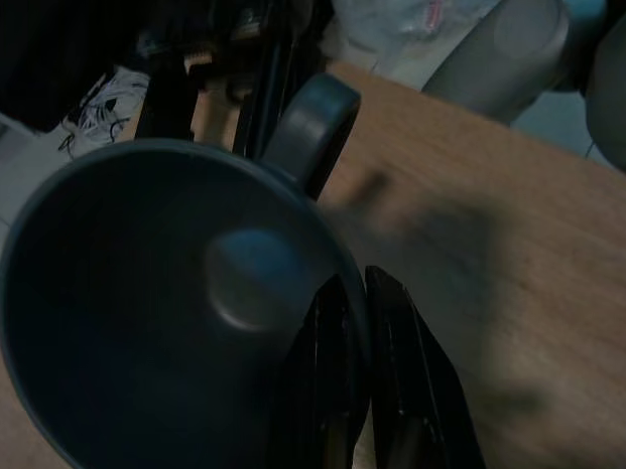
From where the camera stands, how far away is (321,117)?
8.6 cm

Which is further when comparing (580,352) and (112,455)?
(580,352)

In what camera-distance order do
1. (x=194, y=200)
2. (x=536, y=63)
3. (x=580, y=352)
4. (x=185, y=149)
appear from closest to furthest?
1. (x=185, y=149)
2. (x=194, y=200)
3. (x=580, y=352)
4. (x=536, y=63)

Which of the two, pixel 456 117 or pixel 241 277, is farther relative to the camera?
pixel 456 117

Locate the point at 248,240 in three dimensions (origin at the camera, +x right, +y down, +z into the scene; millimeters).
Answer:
(-20, 2, 129)

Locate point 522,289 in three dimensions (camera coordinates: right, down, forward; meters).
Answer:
(0.106, 0.028, 0.205)

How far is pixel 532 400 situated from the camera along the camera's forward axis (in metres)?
0.192

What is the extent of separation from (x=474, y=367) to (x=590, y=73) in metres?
0.309

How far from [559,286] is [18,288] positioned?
8.61 inches

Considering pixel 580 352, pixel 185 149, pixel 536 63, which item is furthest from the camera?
pixel 536 63

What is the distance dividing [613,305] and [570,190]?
61 mm

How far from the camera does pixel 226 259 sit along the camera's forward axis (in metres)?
0.133

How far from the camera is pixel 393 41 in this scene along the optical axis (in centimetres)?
99.5

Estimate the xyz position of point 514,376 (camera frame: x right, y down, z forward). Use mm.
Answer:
(98, 69, 196)

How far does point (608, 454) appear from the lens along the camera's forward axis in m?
0.182

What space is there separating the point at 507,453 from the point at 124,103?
3.880ft

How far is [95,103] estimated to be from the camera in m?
1.109

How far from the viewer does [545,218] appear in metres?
0.212

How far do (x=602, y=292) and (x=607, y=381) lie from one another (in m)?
0.042

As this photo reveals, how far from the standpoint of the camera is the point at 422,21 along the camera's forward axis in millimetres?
969

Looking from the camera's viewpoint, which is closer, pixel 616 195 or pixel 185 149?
pixel 185 149

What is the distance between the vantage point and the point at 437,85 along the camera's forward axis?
409 millimetres
